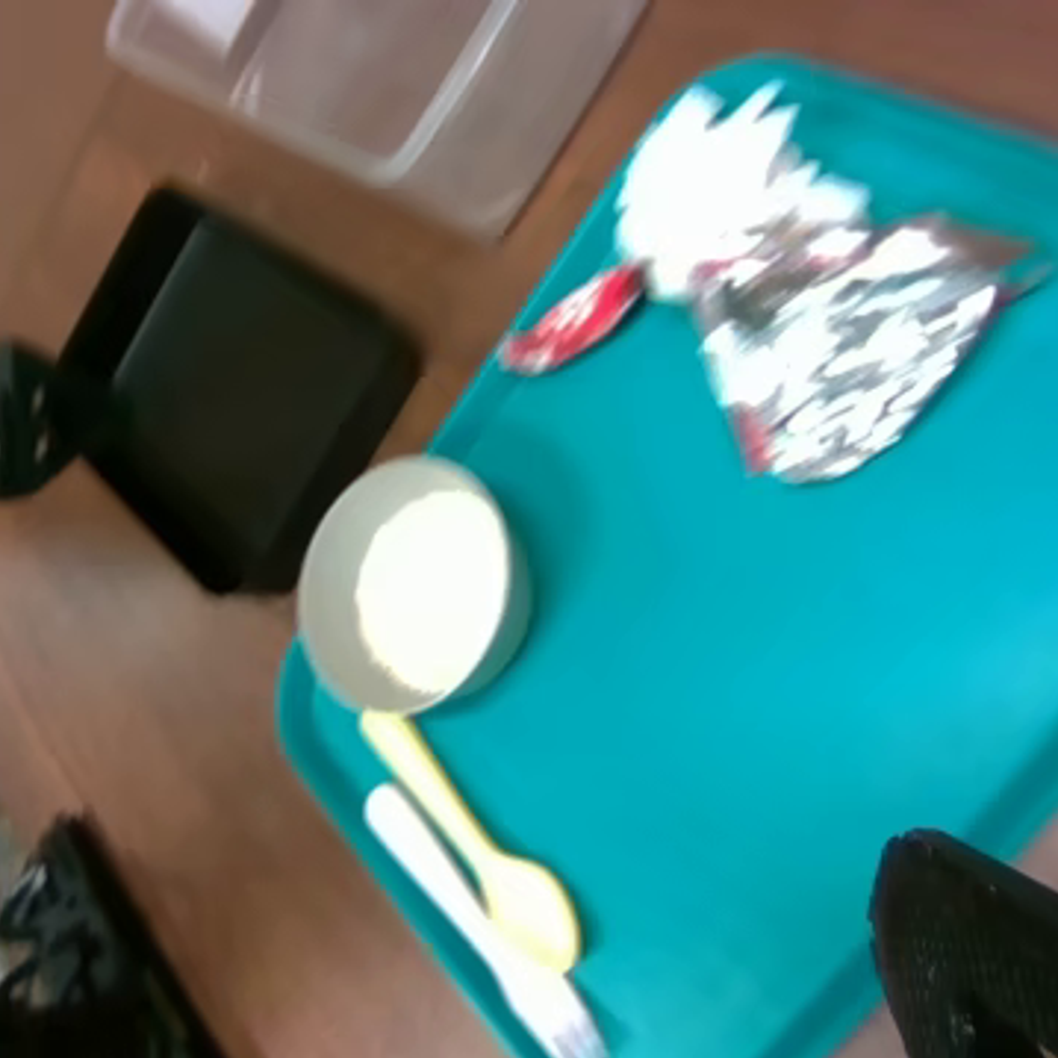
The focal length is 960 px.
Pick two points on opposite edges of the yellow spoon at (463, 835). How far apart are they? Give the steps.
True span ≈ 15.2 cm
Edge pixels: (359, 723), (576, 957)
Span in pixels = √((576 − 359)² + (957 − 723)²) = 319 px
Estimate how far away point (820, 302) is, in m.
0.368
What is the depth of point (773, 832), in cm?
37.3
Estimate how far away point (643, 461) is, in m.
0.436
